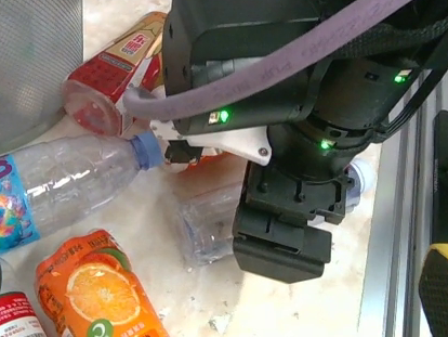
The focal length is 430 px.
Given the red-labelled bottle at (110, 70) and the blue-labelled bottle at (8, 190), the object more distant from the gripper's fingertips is the red-labelled bottle.
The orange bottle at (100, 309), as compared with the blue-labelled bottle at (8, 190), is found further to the right in the image.
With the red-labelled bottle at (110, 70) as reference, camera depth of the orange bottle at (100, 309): closer.
